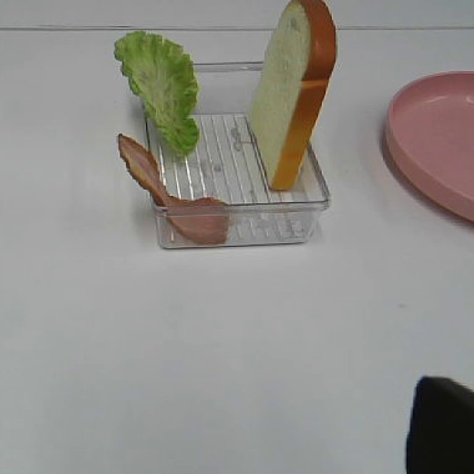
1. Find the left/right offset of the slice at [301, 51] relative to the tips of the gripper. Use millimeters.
Right 110mm
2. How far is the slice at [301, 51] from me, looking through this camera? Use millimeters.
458mm
